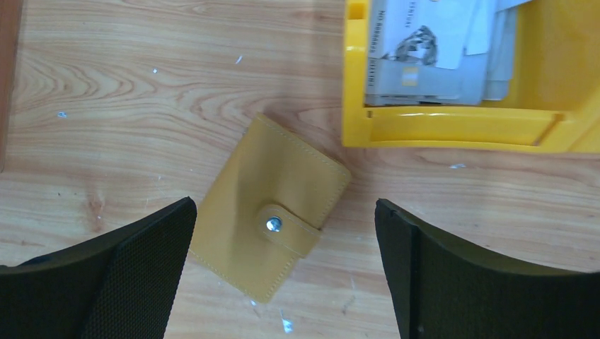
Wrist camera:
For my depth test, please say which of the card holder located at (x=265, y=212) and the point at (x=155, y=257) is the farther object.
the card holder located at (x=265, y=212)
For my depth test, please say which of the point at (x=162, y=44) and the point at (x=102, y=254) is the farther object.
the point at (x=162, y=44)
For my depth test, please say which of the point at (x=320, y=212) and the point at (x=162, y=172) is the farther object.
the point at (x=162, y=172)
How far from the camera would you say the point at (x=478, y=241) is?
19.8 cm
